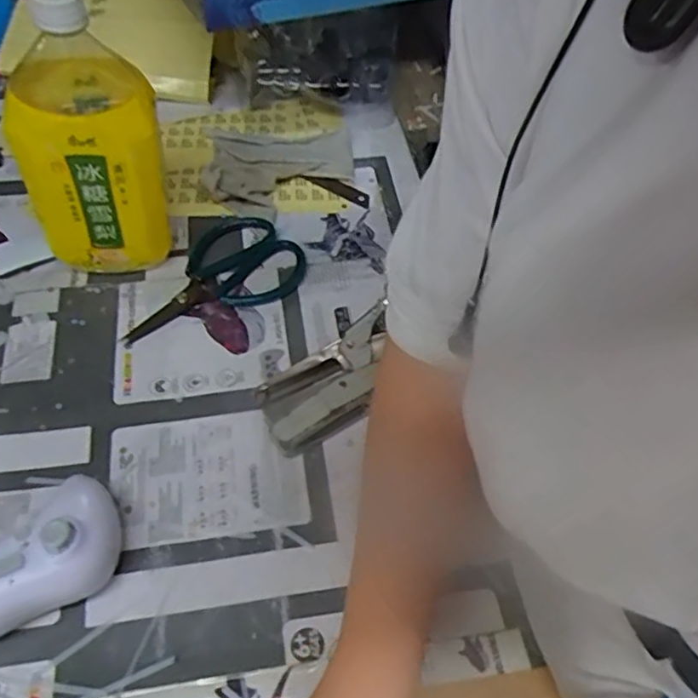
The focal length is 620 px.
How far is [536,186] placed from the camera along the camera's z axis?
20.1cm

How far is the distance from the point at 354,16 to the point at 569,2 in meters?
0.429

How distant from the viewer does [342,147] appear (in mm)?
624

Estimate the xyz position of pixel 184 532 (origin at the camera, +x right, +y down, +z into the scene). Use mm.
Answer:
(-105, 118, 392)

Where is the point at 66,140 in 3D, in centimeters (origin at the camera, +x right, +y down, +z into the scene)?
(-18.2, -13.4, 41.0)

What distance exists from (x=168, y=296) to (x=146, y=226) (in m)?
0.056

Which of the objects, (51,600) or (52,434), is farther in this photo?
(52,434)

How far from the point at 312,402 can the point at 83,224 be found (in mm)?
217

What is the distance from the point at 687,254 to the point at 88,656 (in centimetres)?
36.3

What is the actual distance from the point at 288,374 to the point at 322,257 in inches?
5.43

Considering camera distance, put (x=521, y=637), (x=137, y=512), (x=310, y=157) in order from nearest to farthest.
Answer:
1. (x=521, y=637)
2. (x=137, y=512)
3. (x=310, y=157)

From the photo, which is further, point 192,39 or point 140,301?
point 192,39

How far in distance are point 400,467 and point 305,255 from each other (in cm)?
28.1

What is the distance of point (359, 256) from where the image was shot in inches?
21.23

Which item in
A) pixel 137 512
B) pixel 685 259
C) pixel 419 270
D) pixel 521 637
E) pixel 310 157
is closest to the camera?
pixel 685 259

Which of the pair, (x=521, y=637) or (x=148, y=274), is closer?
(x=521, y=637)

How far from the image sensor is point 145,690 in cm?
33.7

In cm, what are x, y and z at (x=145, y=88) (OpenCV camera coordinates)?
(-14.0, -17.7, 43.6)

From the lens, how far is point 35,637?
0.354 m

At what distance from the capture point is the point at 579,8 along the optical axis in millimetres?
185

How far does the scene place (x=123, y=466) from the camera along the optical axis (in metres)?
0.421

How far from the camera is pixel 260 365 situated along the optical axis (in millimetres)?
472

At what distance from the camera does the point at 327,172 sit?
1.966 ft
